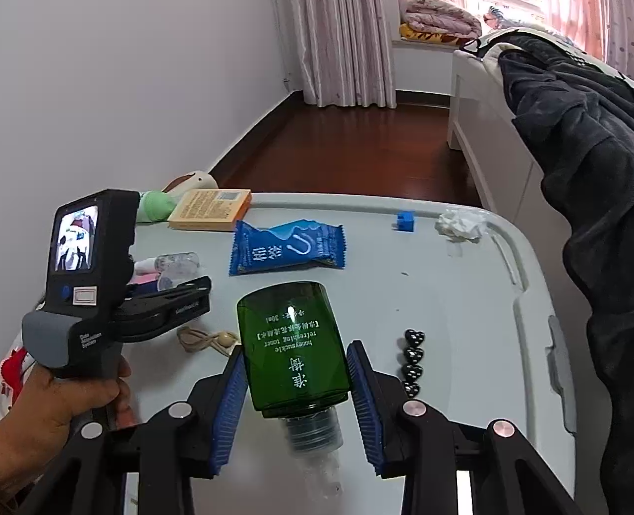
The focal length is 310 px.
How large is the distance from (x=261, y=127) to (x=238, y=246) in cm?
135.3

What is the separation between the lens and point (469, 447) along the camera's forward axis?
6.1 cm

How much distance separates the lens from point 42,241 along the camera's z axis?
466mm

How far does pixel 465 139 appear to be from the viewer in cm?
99.3

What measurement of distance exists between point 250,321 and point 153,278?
0.849 ft

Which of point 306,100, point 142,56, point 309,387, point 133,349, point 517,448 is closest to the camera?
point 517,448

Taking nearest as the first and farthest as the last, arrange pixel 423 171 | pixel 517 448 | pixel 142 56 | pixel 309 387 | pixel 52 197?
pixel 517 448, pixel 309 387, pixel 52 197, pixel 142 56, pixel 423 171

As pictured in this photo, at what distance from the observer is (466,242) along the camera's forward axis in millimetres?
315

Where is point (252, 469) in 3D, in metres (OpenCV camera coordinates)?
(-0.045, 0.152, 0.177)

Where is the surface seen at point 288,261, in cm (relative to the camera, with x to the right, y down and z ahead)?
(-2.9, 0.4, 30.3)

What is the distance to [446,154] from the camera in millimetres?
1256

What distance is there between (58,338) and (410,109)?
6.658 feet

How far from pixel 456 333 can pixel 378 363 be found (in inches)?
2.99

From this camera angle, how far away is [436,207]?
35.2 cm

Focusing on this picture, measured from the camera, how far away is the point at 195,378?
0.23 meters

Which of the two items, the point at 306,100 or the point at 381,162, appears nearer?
the point at 381,162

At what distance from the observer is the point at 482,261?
0.30m

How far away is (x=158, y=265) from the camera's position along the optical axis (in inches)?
12.51

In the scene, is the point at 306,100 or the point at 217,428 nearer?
the point at 217,428

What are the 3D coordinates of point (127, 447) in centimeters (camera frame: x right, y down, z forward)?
(-4.9, 4.8, 5.6)

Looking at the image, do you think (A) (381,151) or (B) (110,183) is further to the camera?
(A) (381,151)

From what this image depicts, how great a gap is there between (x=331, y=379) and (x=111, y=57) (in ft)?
2.98

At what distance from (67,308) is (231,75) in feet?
4.33
